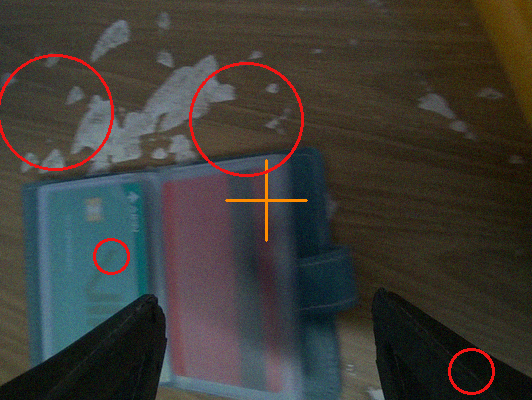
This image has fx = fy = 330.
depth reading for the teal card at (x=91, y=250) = 0.15 m
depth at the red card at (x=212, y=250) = 0.13 m
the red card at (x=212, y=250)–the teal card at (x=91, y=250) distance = 0.06 m
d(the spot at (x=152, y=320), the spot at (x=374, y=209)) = 0.09 m
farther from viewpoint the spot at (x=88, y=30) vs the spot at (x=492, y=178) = the spot at (x=88, y=30)
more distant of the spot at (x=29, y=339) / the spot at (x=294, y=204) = the spot at (x=29, y=339)
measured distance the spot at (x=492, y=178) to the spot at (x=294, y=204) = 0.08 m
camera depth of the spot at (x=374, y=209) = 0.13 m
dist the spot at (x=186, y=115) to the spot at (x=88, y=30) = 0.08 m
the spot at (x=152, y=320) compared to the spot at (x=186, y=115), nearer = the spot at (x=152, y=320)
